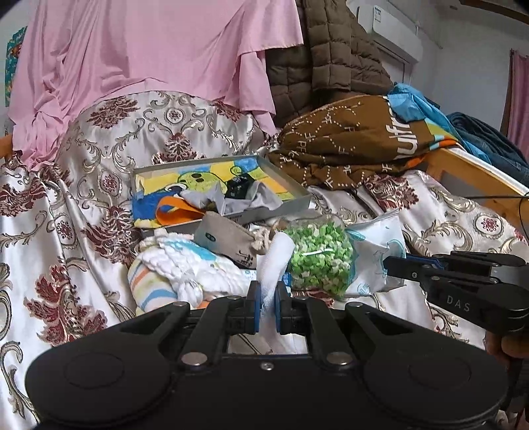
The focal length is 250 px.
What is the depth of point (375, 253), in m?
0.211
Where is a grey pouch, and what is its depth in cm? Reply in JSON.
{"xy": [217, 233], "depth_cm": 30.5}
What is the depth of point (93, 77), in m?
0.671
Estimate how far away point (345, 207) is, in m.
0.516
